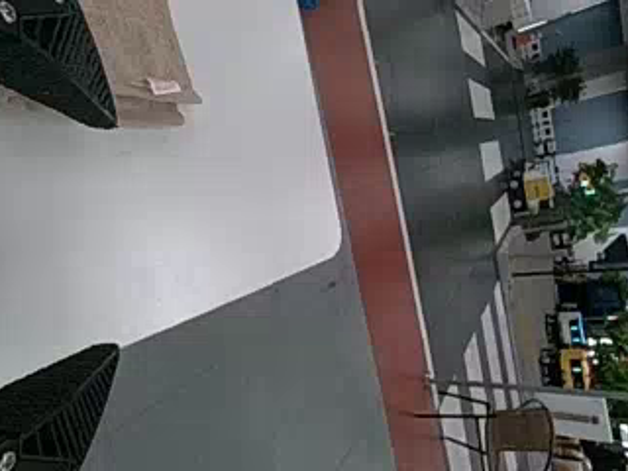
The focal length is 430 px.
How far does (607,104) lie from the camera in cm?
1321.1

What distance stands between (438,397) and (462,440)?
826 mm

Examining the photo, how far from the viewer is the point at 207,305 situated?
368 mm

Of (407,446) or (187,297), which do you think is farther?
(407,446)

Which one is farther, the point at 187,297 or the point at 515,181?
the point at 515,181

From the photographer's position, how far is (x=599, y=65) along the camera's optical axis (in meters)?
12.74

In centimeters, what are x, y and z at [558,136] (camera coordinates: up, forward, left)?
(313.7, 1387.5, -768.9)

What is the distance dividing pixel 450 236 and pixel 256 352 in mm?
3262

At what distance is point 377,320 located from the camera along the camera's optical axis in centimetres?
264.6

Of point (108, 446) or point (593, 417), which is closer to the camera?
point (108, 446)

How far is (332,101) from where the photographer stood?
2.48 metres

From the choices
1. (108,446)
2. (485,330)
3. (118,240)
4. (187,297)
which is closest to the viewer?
(118,240)

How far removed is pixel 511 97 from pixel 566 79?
3.51 m

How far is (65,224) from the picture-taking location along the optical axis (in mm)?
268

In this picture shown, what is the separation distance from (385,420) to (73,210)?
2.63 metres

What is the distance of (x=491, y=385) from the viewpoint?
301.4 cm

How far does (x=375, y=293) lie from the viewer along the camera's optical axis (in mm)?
2675

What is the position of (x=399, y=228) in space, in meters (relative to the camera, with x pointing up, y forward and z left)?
(0.051, 3.184, -0.621)

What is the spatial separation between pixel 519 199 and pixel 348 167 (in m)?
7.05

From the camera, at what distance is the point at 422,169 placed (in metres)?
3.86

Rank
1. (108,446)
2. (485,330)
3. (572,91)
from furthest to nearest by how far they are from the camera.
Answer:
(572,91), (485,330), (108,446)

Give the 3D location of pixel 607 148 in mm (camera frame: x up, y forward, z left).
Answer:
(2645, 13356, -8839)

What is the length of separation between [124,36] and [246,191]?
0.18 metres
